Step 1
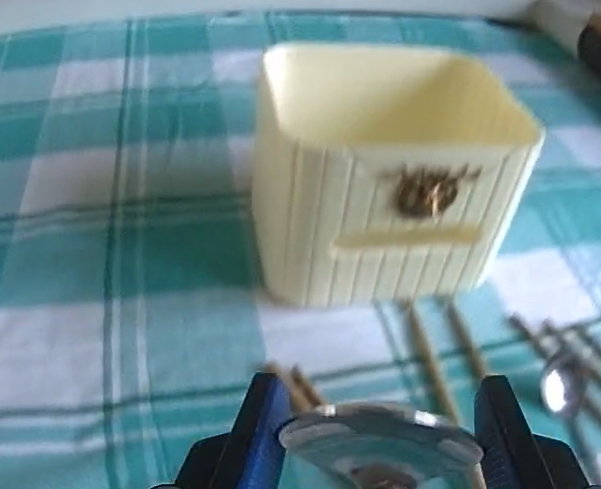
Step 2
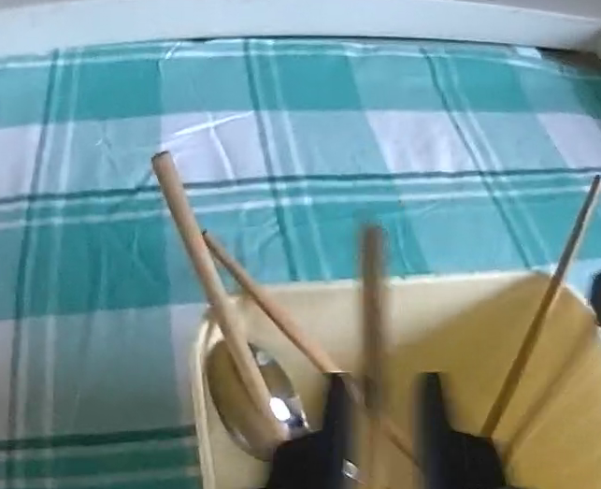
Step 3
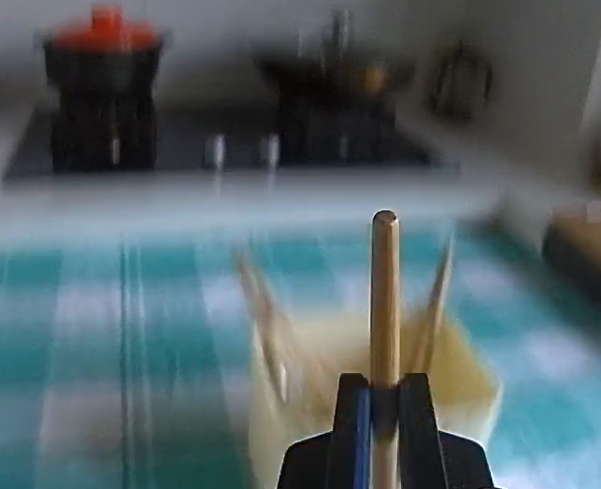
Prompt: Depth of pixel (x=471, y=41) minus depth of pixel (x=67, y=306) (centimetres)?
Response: The gap is 69.7 cm.

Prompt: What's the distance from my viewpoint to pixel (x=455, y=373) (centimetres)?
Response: The depth is 42.1 cm.

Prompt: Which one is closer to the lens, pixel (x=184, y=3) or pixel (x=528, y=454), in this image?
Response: Pixel (x=528, y=454) is nearer the lens.

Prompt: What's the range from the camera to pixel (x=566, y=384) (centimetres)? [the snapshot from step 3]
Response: Maybe 57.5 cm.

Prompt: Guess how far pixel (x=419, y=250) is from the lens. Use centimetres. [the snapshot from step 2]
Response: Depth: 39.1 cm.

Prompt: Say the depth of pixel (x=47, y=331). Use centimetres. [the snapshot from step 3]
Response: I'd estimate 57.9 cm.

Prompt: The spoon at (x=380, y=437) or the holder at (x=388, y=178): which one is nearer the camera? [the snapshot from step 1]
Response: The spoon, by the look of it.

